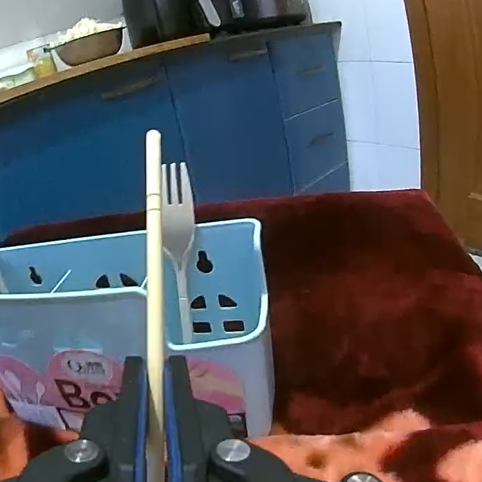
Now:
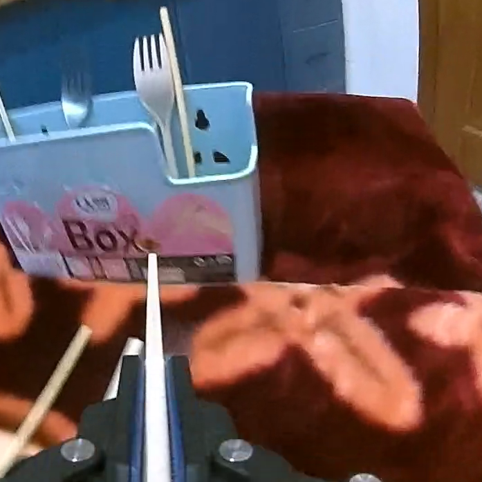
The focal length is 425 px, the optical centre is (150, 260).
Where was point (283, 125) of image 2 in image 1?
[293, 238]
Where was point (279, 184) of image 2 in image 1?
[289, 310]
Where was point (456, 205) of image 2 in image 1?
out of view
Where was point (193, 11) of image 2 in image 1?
[192, 105]
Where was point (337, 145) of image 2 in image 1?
[351, 258]
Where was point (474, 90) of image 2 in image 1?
[477, 154]
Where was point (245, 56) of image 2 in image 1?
[248, 147]
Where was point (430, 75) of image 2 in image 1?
[432, 145]
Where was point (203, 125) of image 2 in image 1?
[206, 268]
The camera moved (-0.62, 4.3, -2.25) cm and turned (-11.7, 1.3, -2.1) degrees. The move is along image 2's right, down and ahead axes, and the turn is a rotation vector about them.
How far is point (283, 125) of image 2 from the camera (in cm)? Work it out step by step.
In image 1: (293, 238)
Lens distortion: too large to triangulate
Depth by eye ~ 41.8 cm
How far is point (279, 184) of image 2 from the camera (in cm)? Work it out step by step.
In image 1: (289, 310)
Lens distortion: too large to triangulate
Depth by eye ~ 33.8 cm
